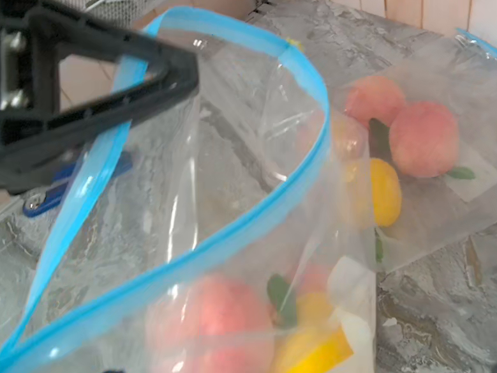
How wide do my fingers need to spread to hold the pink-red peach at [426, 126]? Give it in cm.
7.1 cm
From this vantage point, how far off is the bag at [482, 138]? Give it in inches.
19.6 in
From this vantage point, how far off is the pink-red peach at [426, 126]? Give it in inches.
17.6 in
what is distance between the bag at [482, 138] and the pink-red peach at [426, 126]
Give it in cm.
9.5 cm
